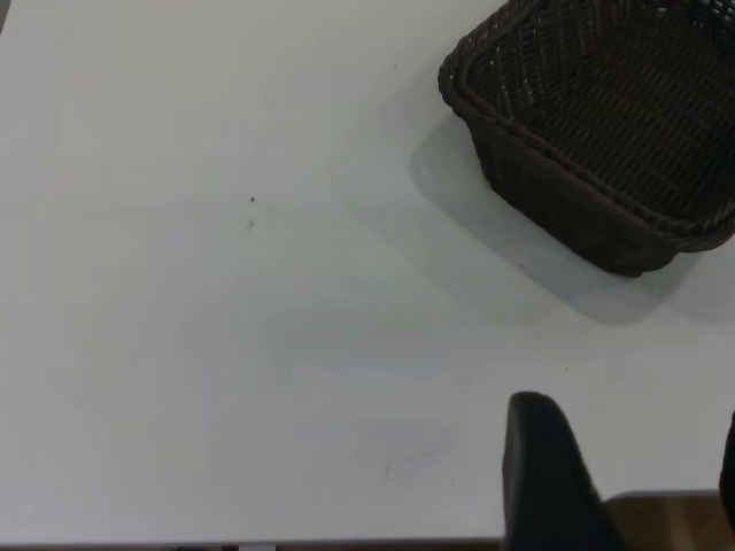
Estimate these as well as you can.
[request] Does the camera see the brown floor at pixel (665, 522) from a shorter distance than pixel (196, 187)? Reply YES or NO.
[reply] YES
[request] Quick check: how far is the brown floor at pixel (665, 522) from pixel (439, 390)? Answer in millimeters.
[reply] 147 mm
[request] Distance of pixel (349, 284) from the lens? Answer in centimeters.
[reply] 47 cm
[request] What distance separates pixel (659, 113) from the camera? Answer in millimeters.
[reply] 515 mm
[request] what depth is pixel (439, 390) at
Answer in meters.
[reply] 0.44 m
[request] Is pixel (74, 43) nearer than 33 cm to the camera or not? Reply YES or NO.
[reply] NO
